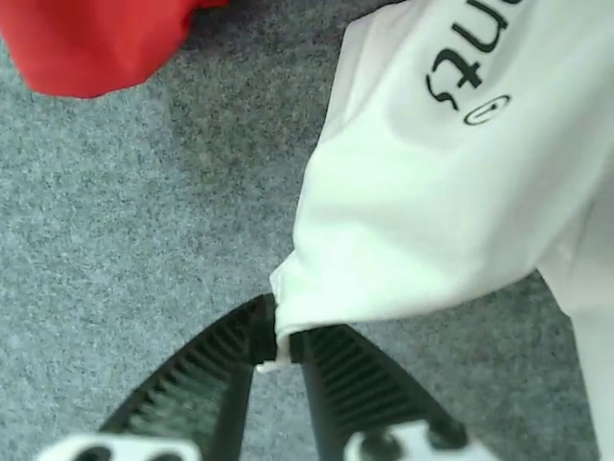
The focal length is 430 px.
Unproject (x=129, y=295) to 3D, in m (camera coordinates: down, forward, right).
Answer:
(0.033, 0.229, -0.093)

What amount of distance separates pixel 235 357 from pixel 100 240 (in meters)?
0.155

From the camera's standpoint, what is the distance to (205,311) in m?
0.219

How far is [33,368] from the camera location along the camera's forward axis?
25.6cm

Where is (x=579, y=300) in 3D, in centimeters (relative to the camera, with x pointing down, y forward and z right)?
(2.5, 16.2, 10.2)

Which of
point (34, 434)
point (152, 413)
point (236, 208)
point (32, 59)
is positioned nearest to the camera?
point (152, 413)

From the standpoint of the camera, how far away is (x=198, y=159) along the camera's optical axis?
0.204 m

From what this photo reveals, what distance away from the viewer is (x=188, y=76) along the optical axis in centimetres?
19.7

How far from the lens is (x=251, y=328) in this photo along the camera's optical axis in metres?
0.115

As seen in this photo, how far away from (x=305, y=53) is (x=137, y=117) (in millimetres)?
87

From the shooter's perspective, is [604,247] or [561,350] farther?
[561,350]

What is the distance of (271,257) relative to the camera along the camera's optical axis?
0.669 ft

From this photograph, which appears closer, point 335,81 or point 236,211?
point 335,81

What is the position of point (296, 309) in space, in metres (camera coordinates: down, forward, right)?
(0.022, 0.125, -0.002)

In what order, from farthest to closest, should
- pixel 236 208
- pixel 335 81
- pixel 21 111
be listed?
pixel 21 111, pixel 236 208, pixel 335 81

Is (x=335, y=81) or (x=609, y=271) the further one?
(x=335, y=81)

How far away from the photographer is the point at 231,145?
0.652ft

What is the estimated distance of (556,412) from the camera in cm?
18.3

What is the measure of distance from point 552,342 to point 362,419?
0.430 ft

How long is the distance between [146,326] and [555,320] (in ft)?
0.637

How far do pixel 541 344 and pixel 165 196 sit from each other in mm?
181

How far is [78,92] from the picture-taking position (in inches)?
5.61

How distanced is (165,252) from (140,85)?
0.080 meters
